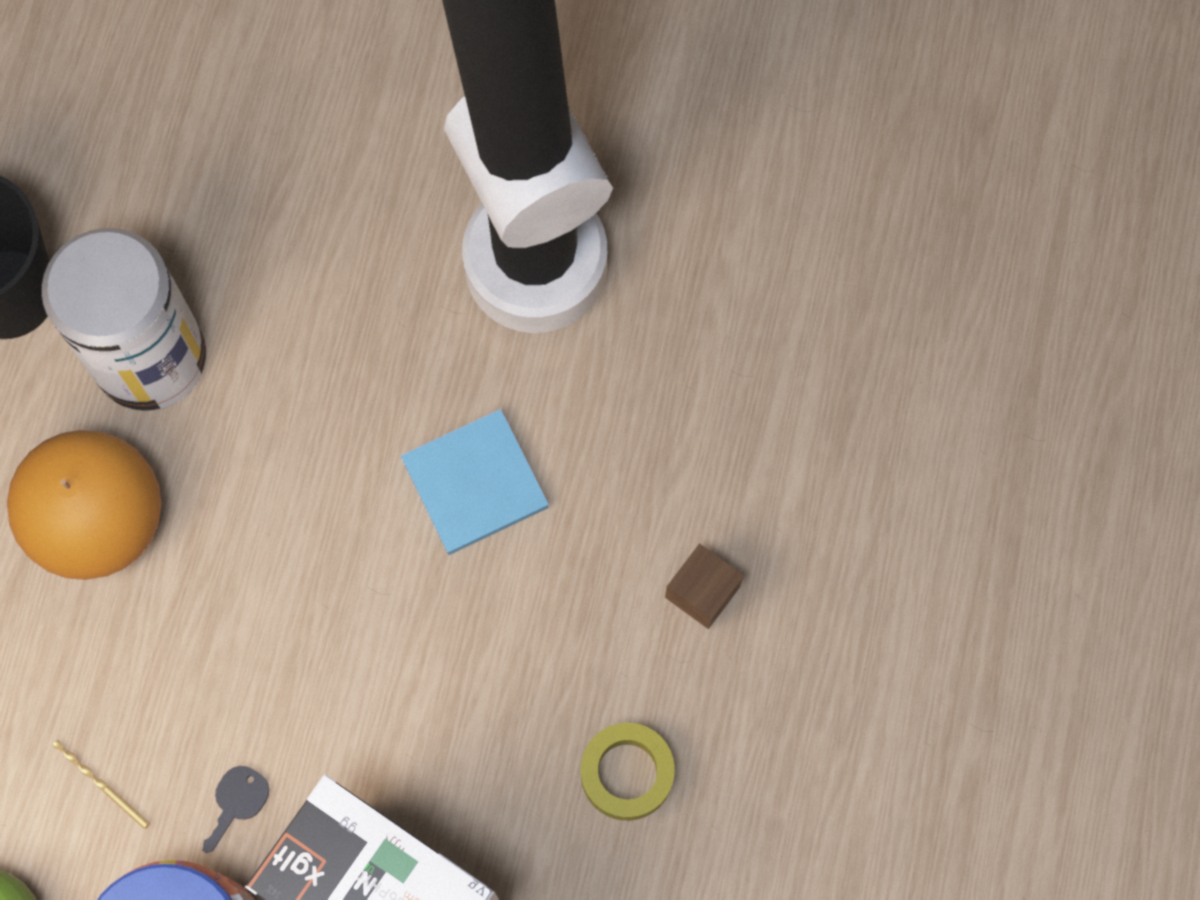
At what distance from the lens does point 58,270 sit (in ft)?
3.639

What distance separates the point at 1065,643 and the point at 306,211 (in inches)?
19.79

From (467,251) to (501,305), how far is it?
1.48 inches

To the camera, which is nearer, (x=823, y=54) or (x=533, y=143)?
(x=533, y=143)

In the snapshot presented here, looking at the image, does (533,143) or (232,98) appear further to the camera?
(232,98)

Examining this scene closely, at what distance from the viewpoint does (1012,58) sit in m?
1.278

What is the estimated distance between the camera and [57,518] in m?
1.123

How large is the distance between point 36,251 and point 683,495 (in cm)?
38.1

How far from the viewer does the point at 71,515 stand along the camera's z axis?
3.683ft

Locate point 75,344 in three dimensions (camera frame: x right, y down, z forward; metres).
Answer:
(-0.275, -0.055, 1.111)

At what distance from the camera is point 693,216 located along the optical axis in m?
1.250

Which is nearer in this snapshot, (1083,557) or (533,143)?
(533,143)

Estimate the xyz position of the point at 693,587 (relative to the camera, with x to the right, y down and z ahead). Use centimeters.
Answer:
(5.1, 7.5, 115.7)

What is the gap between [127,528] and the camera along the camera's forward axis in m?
1.135

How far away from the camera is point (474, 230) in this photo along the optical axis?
1.209 metres

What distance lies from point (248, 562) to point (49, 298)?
0.619 ft

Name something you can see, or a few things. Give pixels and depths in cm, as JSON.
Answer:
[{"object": "key", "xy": [237, 800], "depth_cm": 115.1}]

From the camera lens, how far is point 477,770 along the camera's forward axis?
1.159 metres
